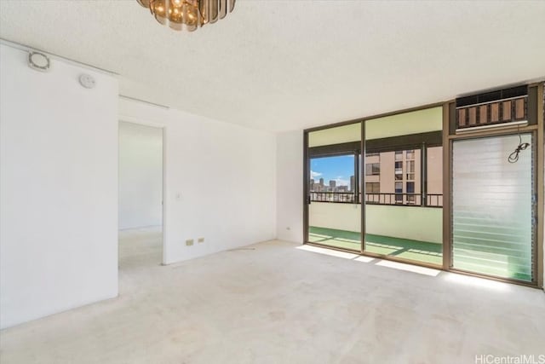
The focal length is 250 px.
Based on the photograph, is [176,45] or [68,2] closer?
[68,2]

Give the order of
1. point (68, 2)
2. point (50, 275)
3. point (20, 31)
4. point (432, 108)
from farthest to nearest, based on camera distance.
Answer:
1. point (432, 108)
2. point (50, 275)
3. point (20, 31)
4. point (68, 2)

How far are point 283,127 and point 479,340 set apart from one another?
4383 mm

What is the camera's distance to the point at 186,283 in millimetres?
3158

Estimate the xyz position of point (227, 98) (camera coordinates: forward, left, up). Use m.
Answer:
(3.51, 0.64, 1.19)

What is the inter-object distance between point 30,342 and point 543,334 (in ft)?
13.9

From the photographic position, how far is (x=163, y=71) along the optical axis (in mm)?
2684

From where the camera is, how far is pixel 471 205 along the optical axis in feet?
11.6

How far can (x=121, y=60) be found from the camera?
2479 millimetres

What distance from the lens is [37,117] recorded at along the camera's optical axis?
232 centimetres

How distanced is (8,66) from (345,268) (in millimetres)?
4466

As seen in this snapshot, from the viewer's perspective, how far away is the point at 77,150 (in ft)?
8.30

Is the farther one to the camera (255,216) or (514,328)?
(255,216)

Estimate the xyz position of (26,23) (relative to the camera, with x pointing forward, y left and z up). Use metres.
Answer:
(1.91, 1.91, 1.23)

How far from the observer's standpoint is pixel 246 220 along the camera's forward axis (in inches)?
207

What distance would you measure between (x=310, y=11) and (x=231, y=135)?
11.2ft

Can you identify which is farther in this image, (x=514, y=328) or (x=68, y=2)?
(x=514, y=328)

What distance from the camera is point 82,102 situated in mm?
2574

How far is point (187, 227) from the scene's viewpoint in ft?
13.7

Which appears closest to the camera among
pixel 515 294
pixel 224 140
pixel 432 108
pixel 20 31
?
pixel 20 31

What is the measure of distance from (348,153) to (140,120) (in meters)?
4.20

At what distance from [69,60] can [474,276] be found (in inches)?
219

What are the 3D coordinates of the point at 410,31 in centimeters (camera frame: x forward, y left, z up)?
(196, -110, 119)
